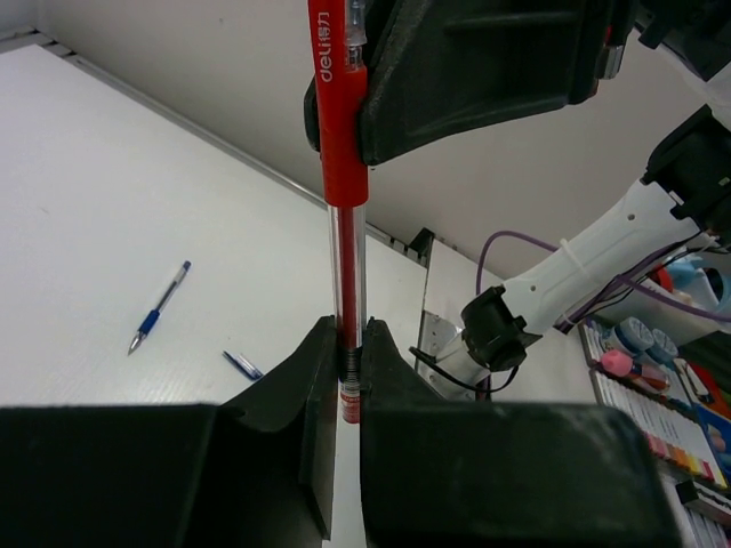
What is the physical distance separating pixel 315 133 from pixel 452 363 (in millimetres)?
519

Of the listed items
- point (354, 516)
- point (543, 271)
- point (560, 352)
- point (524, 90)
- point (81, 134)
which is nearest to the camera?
point (524, 90)

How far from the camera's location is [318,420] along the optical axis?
0.077m

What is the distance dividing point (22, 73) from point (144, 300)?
405 millimetres

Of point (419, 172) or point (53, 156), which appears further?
point (419, 172)

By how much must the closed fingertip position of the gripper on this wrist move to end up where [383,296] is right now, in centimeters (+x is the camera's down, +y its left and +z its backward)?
(1.4, -2.7, -53.5)

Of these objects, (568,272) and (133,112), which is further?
(133,112)

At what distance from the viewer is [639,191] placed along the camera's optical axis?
43.2cm

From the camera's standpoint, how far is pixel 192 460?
0.034 meters

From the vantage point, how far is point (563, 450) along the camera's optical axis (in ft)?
0.104

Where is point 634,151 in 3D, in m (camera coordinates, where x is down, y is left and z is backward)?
(-0.195, -0.417, -0.700)

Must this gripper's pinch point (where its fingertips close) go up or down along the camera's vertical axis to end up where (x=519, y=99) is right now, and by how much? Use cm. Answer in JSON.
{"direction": "up", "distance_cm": 6.7}

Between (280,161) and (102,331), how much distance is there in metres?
0.476

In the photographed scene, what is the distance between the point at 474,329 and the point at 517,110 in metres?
0.438

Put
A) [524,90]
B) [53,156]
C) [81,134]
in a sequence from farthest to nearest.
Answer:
[81,134], [53,156], [524,90]

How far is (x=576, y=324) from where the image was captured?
0.898m

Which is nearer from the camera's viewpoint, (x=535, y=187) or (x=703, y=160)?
(x=703, y=160)

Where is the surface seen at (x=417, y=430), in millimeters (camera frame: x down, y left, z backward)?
(11, -3, -33)

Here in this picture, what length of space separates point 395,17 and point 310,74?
0.682 meters

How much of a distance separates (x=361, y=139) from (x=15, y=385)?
0.426 metres

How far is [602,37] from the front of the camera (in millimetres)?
126

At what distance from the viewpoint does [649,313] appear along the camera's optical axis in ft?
2.933

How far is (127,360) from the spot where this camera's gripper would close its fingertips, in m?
0.371

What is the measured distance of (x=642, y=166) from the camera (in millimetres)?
713

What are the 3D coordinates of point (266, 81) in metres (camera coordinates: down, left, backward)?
(-0.318, 0.170, -0.734)

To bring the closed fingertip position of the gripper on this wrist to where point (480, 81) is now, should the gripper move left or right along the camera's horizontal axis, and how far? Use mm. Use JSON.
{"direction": "right", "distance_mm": 35}

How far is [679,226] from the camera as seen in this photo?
410 mm
